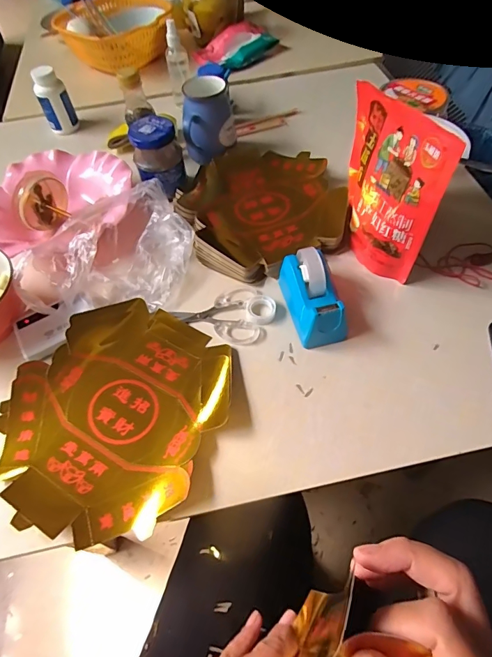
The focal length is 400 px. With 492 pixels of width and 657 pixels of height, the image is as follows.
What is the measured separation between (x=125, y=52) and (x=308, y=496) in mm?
991

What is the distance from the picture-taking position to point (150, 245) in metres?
0.53

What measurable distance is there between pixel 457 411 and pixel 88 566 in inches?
31.05

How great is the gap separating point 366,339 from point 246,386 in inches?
6.12

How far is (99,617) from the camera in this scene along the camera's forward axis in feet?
2.57

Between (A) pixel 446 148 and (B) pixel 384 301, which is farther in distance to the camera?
(B) pixel 384 301

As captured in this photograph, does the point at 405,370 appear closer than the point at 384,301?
Yes

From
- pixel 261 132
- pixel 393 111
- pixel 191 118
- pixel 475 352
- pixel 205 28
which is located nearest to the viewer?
pixel 393 111

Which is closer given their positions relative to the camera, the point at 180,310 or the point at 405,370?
the point at 405,370

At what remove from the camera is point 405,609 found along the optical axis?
0.643ft

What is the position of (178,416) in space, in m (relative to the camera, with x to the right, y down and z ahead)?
(-0.073, 0.093, 0.427)

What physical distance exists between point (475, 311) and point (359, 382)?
0.571 ft

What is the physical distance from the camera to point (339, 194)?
1.859 feet

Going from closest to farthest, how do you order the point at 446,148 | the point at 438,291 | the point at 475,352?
the point at 446,148
the point at 475,352
the point at 438,291

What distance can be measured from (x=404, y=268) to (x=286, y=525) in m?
0.35

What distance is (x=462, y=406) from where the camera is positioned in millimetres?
417

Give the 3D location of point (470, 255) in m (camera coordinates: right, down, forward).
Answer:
(0.299, -0.097, 0.532)

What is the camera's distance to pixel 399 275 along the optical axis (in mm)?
504

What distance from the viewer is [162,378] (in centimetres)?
45.7

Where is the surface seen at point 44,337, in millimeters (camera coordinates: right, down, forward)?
(-240, 11, 477)

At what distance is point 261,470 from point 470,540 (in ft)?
0.85

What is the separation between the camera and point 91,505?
37.9 centimetres

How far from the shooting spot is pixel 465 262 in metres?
0.53
